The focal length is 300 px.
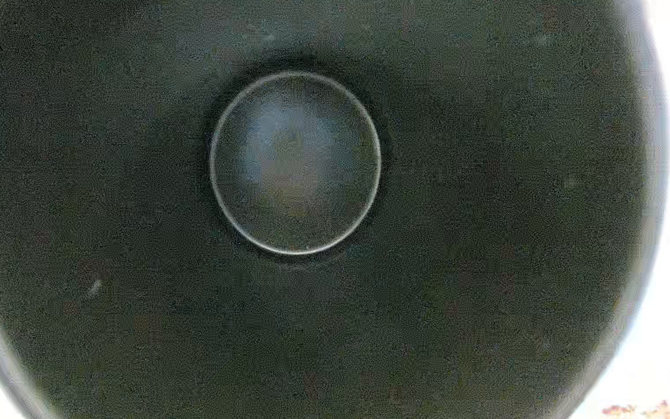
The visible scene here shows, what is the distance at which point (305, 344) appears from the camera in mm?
89

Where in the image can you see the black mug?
(294, 164)

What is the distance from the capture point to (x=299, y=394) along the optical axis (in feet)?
0.243

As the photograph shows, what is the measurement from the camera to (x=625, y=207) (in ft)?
0.190

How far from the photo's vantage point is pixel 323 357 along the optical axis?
0.087m

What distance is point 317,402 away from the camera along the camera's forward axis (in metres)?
0.072

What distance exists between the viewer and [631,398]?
0.182 metres

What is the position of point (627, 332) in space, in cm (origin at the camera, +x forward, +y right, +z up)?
(5.8, 4.9, -1.9)

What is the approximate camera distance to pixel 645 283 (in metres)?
0.056

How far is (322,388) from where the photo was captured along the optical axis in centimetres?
7.7

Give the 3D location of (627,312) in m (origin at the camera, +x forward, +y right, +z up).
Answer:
(0.057, 0.048, -0.016)

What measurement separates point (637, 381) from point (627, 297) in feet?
0.594
